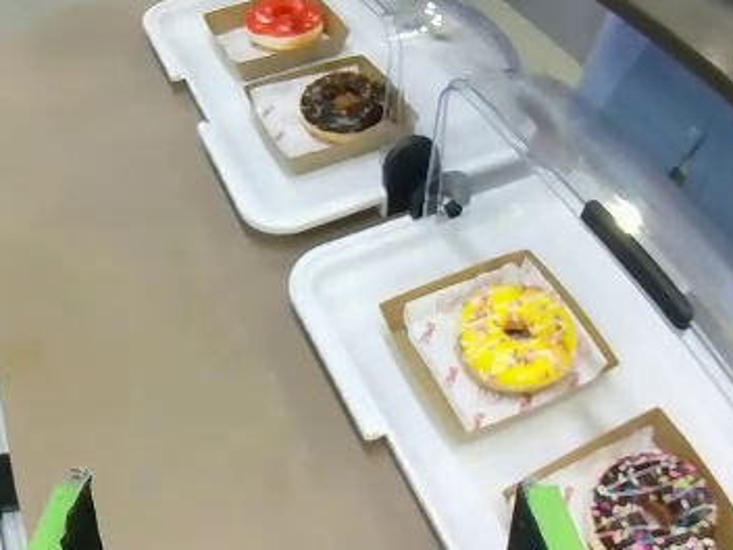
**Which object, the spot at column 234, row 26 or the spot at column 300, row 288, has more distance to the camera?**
the spot at column 234, row 26

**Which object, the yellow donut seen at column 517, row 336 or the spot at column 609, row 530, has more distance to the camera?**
the yellow donut seen at column 517, row 336

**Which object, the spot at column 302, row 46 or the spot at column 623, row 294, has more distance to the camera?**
the spot at column 302, row 46

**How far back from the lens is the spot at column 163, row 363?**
590mm

